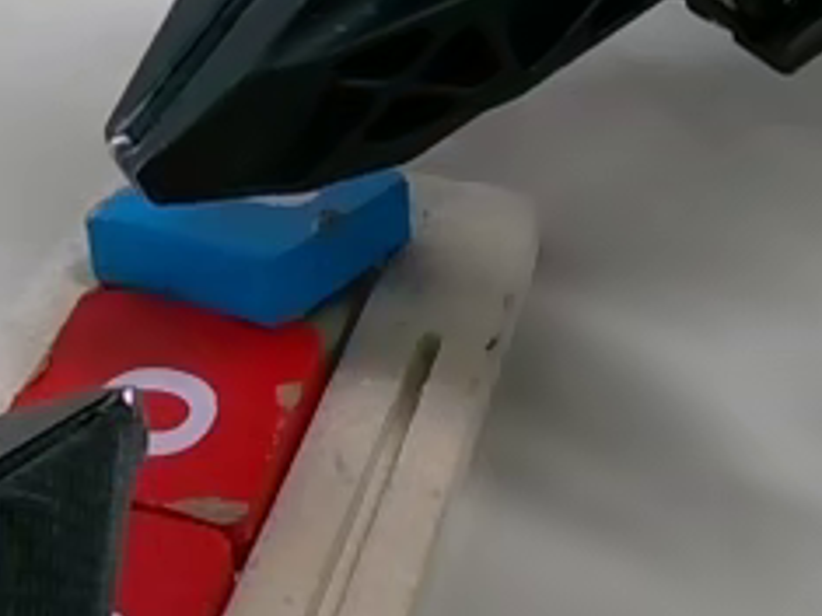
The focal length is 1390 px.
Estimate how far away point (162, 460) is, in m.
0.15
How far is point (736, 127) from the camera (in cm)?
22.8
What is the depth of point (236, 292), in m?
0.17
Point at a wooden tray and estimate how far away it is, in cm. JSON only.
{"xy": [400, 530], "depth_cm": 15.8}
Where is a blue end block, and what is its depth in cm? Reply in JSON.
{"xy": [250, 243], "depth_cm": 16.4}
